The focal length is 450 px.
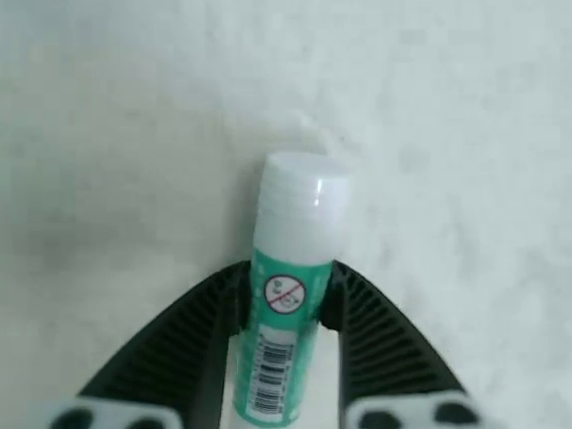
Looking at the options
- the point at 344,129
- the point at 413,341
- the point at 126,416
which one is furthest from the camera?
the point at 344,129

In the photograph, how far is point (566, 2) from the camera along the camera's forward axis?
0.349ft

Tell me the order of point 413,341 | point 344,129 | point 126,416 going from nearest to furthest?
1. point 126,416
2. point 413,341
3. point 344,129

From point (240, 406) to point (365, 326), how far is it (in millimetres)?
56

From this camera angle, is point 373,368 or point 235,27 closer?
point 373,368

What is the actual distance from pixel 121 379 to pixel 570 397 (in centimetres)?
13.6

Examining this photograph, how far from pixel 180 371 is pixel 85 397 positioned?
1.7 cm

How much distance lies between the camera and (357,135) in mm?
121

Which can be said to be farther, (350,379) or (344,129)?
(344,129)

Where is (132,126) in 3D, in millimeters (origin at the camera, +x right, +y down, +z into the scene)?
(-42, -24, 126)

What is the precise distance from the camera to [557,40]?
109 mm

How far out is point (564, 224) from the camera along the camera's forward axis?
0.125 meters

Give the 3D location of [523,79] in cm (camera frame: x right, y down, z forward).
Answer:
(6.0, -3.4, 11.3)

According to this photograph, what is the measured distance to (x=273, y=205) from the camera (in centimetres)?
11.4

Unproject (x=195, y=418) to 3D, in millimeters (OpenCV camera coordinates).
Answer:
(-17, 37, 85)

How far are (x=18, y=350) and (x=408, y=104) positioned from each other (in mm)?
144

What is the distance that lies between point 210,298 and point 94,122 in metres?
0.058

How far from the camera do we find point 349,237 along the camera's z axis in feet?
0.430

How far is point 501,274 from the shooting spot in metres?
0.131

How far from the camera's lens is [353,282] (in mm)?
120

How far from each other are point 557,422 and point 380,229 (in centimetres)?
9.0

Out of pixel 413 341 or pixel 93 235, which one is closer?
pixel 413 341

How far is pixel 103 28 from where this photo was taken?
11.9 centimetres
